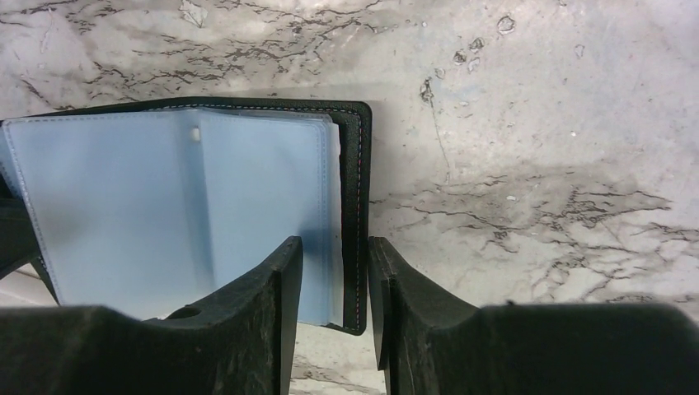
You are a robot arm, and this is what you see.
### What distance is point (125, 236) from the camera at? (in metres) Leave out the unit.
0.145

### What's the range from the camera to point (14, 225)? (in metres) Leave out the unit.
0.131

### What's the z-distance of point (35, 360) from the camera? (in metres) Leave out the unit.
0.030

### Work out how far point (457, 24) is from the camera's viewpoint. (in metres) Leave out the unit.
0.131

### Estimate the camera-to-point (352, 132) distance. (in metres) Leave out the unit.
0.136

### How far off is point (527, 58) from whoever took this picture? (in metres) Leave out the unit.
0.132

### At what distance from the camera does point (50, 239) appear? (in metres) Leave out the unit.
0.139

